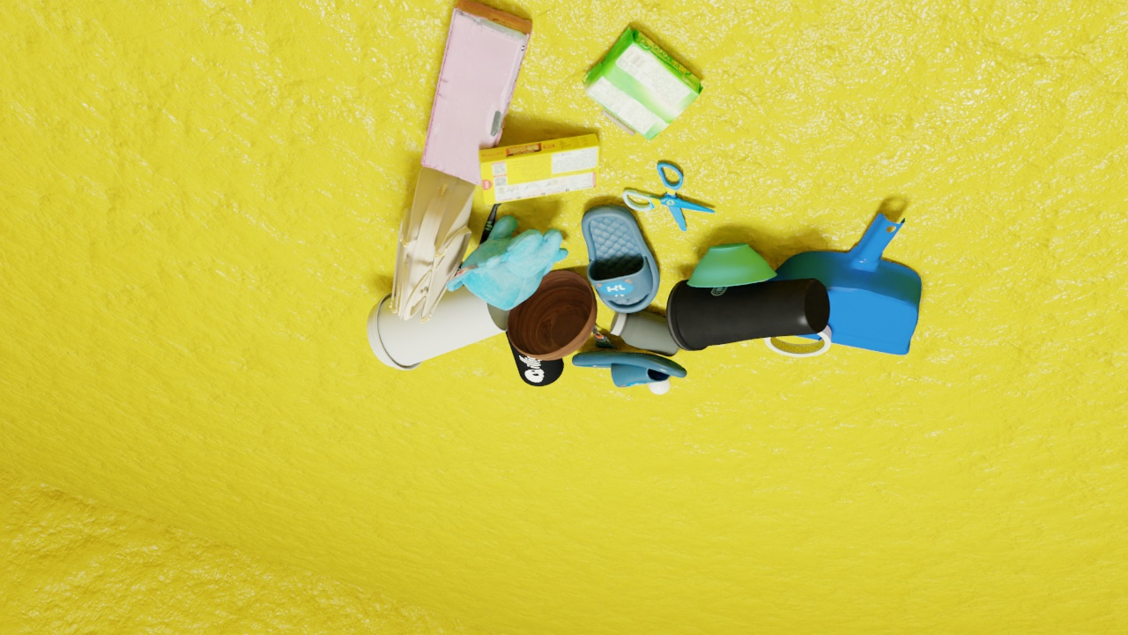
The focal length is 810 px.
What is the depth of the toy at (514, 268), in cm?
115.4
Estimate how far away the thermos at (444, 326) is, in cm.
130.1
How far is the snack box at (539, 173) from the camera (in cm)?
102.8
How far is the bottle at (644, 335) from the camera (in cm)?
127.3
